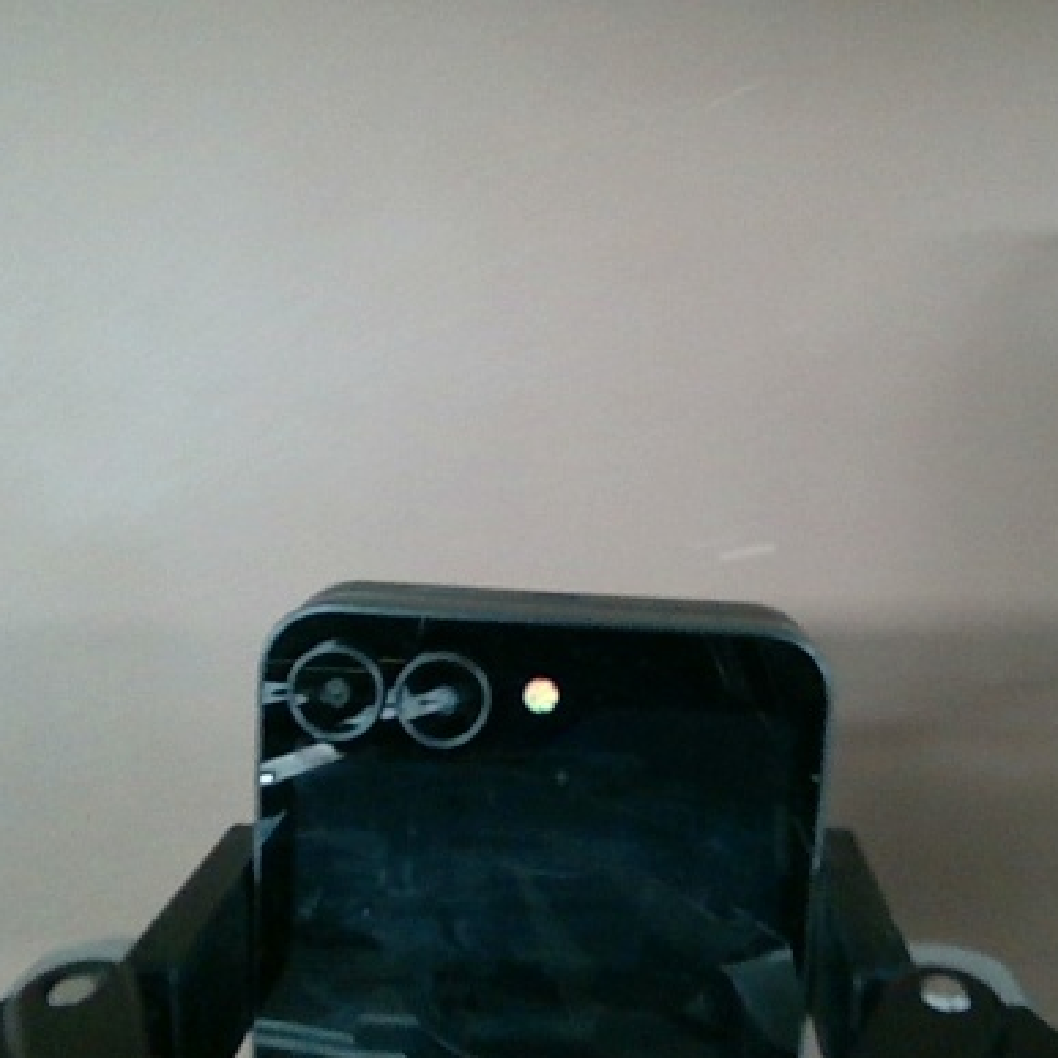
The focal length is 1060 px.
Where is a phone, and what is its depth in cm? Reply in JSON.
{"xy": [542, 802], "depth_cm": 13.2}
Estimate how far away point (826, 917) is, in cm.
13.2
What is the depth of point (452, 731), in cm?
13.1
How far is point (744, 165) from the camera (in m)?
0.315
